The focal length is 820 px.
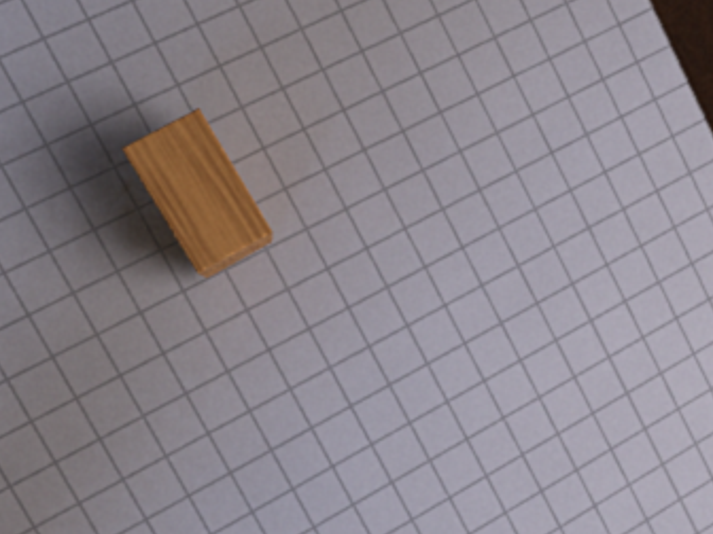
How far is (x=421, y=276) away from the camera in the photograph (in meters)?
0.287

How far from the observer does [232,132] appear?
0.283 m

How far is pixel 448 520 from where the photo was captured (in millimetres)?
284

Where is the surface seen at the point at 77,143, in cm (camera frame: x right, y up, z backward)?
(-8.9, 4.0, -27.8)

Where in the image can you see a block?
(198, 193)

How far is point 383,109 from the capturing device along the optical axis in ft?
0.949

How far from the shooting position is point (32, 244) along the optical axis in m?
0.275

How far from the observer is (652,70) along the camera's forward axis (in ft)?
0.986

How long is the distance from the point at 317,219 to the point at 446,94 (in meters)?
0.064

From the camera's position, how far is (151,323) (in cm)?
27.7

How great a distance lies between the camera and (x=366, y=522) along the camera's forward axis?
11.06 inches

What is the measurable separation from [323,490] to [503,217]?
0.115m

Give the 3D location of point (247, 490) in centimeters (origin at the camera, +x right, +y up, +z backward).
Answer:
(-3.7, -7.6, -27.7)
